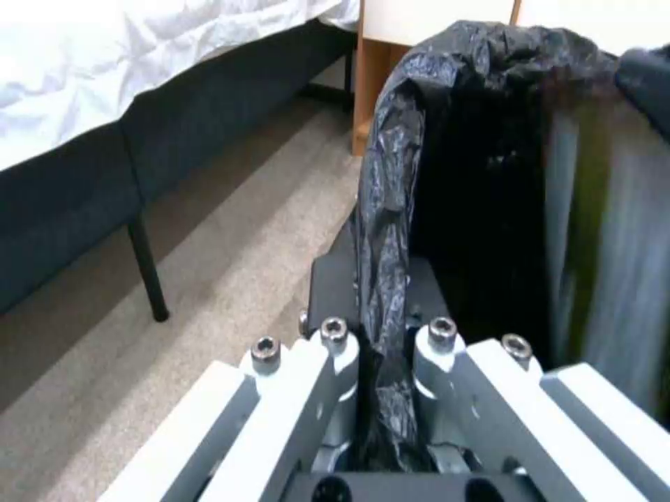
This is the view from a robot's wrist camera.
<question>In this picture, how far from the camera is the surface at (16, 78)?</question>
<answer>310mm</answer>
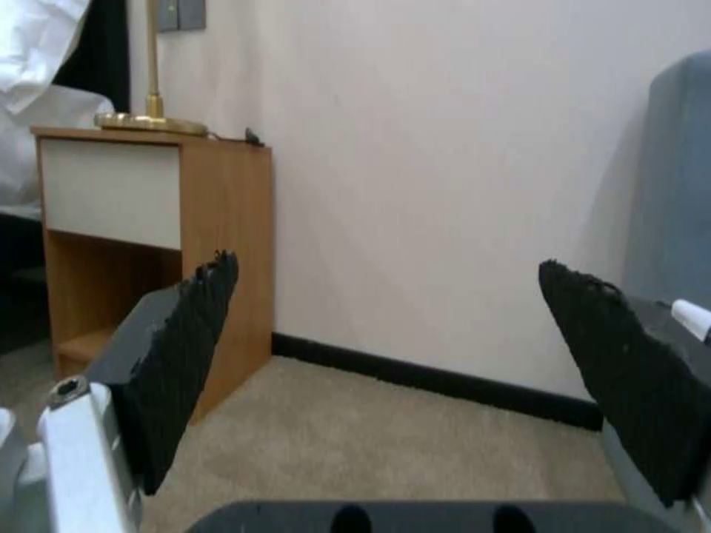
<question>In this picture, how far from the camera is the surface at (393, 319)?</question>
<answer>925mm</answer>
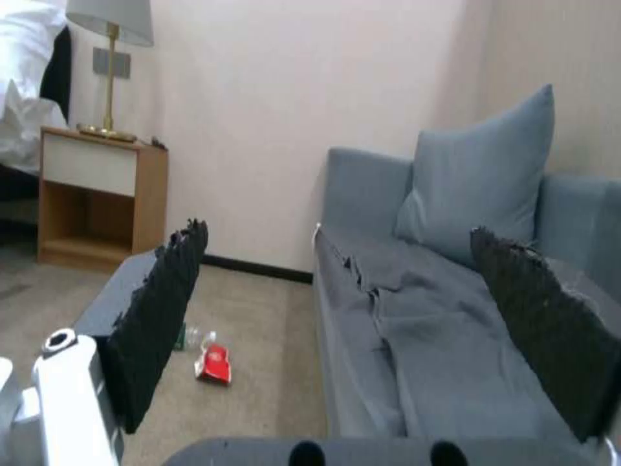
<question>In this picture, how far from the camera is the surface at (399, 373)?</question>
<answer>370mm</answer>
